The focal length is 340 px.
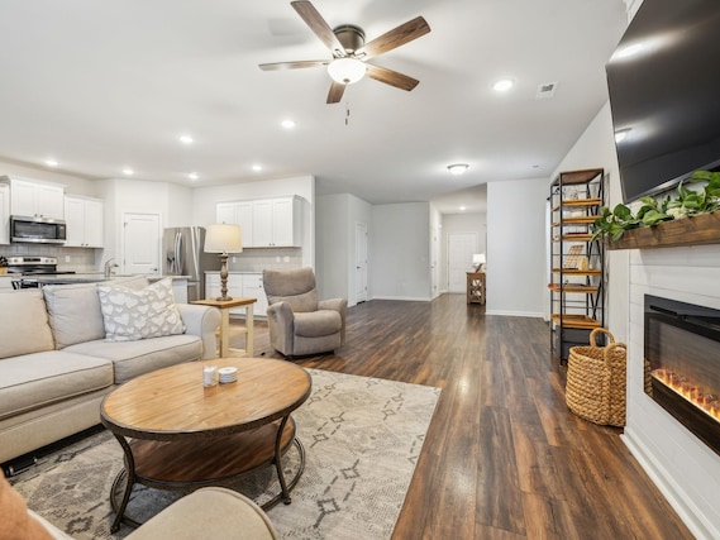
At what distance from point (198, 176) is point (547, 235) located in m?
6.00

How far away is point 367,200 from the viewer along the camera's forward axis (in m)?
8.63

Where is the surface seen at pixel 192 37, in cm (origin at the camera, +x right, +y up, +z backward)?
(-113, 157, -224)

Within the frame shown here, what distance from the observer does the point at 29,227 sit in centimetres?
476

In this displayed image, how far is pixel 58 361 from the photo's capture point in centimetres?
198

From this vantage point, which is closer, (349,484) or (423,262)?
(349,484)

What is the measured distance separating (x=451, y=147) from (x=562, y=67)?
1.91 metres

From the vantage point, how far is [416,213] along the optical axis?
8.86 metres

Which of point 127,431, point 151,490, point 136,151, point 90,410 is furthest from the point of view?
point 136,151

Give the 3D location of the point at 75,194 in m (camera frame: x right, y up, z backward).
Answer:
(-4.98, 1.33, -5.71)

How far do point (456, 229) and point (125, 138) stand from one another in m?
8.95

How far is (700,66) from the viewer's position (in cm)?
139

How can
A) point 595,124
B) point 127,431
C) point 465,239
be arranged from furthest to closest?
point 465,239 > point 595,124 > point 127,431

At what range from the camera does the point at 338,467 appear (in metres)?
1.78

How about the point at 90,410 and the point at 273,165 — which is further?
the point at 273,165

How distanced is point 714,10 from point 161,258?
23.5ft

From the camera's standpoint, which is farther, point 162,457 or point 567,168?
point 567,168

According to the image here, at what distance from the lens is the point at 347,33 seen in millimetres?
2199

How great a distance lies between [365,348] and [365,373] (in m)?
0.94

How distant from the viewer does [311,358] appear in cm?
372

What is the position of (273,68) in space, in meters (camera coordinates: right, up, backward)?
(-0.58, 1.36, -2.27)

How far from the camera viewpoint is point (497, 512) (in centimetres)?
149

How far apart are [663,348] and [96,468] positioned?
2.94 metres
